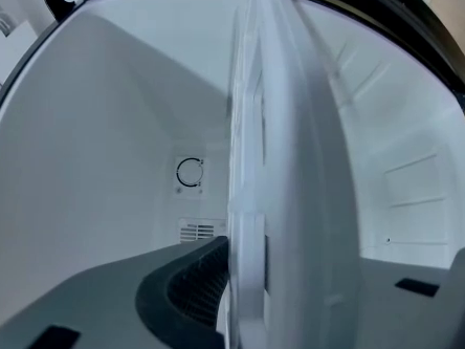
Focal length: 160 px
<question>Judging by the image, how wide do you think the round dial is? Tell me briefly.</question>
<answer>Edge to edge, the round dial spans 3.7 cm.</answer>
<question>What depth would a depth sensor at the camera report for the small vent? Use a full sentence.</question>
<answer>The distance from the camera to the small vent is 19.5 cm.</answer>
<question>Estimate the true distance between the round dial located at (191, 173) and the small vent located at (202, 233). Use a full sentence.</question>
<answer>A string stretched from the round dial to the small vent would measure 8.2 cm.</answer>
